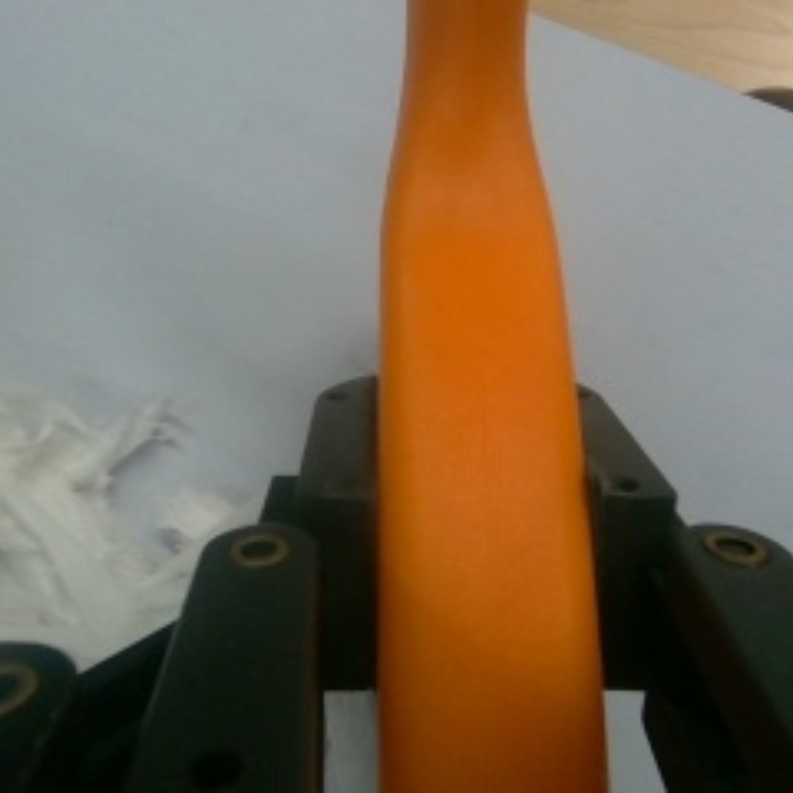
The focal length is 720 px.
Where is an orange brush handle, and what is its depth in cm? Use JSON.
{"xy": [490, 629], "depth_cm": 7.2}
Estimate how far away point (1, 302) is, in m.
0.178
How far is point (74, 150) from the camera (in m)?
0.201
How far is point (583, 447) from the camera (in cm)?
8.5
